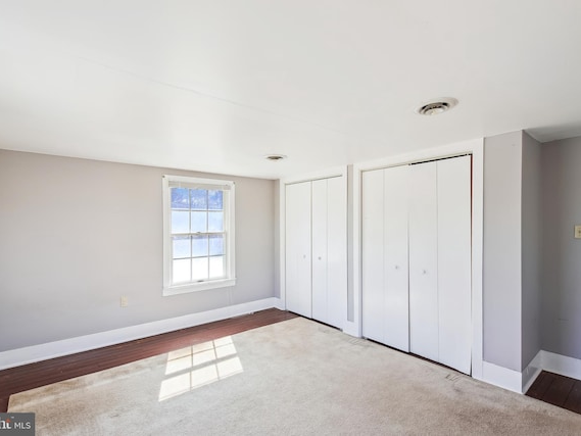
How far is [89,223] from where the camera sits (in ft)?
11.6

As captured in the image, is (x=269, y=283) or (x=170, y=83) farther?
(x=269, y=283)

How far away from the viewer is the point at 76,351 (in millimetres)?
3402

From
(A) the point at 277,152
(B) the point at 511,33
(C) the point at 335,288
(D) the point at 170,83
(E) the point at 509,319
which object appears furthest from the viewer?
(C) the point at 335,288

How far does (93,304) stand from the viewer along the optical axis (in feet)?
11.6

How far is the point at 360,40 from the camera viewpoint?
49.4 inches

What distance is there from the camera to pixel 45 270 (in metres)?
3.27

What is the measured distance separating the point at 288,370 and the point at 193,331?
1.71m

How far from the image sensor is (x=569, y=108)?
2.03m

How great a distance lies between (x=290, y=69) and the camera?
1512 mm

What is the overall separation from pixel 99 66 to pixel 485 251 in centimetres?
311

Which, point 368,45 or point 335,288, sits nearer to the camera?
point 368,45

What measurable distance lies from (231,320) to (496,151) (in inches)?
153

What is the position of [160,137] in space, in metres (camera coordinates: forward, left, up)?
(2.69, 1.14, 0.71)

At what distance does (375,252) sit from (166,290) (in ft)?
9.06

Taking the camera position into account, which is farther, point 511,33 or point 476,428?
point 476,428

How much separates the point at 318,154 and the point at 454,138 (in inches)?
52.8

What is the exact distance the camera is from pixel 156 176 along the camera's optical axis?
4034 millimetres

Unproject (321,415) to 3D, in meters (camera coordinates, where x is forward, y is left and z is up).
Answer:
(2.26, -0.23, -1.46)

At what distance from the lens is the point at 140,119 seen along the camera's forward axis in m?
2.23

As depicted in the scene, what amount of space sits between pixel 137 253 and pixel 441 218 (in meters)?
3.59

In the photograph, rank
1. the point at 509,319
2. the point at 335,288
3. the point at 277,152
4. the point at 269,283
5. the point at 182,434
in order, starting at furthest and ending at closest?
the point at 269,283 → the point at 335,288 → the point at 277,152 → the point at 509,319 → the point at 182,434

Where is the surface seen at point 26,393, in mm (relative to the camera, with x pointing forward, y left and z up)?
(2546, 2208, -1466)
